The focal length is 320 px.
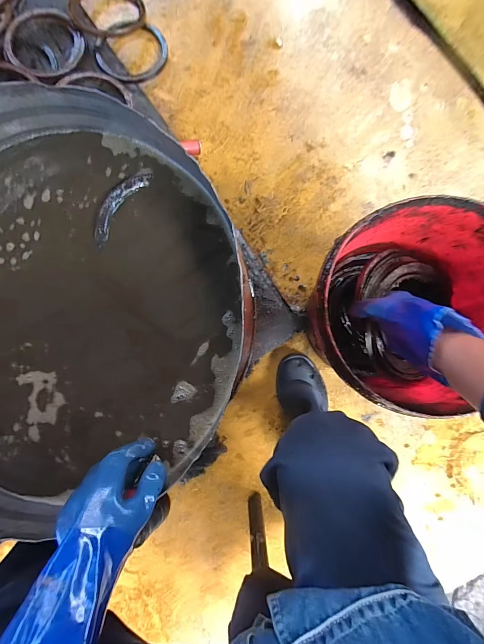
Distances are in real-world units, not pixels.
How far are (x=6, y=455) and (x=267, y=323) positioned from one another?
0.521 m

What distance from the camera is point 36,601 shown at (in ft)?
1.000

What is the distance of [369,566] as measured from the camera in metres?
0.269

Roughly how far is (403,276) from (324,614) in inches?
19.07

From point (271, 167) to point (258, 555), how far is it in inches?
33.01

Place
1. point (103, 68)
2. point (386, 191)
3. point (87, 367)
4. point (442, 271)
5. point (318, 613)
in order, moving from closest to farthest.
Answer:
point (318, 613) → point (87, 367) → point (442, 271) → point (386, 191) → point (103, 68)

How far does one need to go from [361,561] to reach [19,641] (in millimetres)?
315

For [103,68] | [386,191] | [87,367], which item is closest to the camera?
[87,367]

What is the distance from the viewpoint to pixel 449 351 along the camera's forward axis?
1.228ft

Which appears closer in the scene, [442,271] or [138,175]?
[138,175]

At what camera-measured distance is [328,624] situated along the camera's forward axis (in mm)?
201

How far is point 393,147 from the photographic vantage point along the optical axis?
774mm

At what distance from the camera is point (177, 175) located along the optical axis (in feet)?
1.571

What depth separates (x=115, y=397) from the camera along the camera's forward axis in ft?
1.514

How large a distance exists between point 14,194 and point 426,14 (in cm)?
103.4

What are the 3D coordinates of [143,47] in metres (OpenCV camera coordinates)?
(-0.267, -0.748, 0.866)

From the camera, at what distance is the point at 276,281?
0.763 m

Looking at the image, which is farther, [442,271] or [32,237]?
[442,271]

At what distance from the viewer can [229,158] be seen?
2.641 feet

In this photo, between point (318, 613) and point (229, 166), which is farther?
point (229, 166)

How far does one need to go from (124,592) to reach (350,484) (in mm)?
798

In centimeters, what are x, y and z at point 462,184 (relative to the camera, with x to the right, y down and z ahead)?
(52.1, -32.5, 75.1)

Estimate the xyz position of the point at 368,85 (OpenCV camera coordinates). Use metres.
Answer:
(0.317, -0.592, 0.797)
